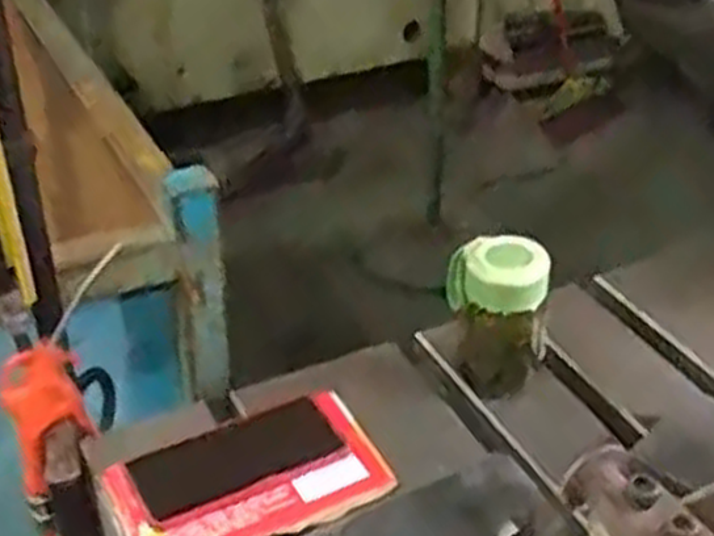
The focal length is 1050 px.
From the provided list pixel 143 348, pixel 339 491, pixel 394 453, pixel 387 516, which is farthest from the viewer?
pixel 143 348

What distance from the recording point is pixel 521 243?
0.85 metres

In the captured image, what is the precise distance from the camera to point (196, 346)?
1.17 m

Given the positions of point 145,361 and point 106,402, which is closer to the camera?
point 106,402

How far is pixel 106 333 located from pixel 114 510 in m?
0.38

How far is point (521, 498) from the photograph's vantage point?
2.018 feet

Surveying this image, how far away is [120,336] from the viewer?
3.714ft

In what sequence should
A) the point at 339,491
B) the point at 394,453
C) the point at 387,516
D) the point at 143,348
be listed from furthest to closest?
1. the point at 143,348
2. the point at 394,453
3. the point at 339,491
4. the point at 387,516

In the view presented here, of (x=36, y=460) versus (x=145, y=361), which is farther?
(x=145, y=361)

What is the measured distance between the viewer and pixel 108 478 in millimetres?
801

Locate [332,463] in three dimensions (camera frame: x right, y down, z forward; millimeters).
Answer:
(-19, 150, 813)

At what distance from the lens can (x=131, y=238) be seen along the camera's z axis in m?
1.08

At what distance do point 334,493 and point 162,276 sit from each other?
424mm

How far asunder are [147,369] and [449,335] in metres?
0.40

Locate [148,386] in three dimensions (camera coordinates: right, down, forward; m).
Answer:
(-0.232, 0.132, 1.176)

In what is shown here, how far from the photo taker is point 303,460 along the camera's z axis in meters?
0.82

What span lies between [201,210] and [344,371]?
11.24 inches

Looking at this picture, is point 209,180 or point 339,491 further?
point 209,180

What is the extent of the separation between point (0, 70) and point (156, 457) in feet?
1.07

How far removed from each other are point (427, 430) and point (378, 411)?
0.153ft

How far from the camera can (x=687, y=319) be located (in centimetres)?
100.1

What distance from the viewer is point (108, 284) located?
110.6cm

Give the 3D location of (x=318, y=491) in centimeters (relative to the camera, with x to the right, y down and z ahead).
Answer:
(-3.0, 17.1, 80.6)
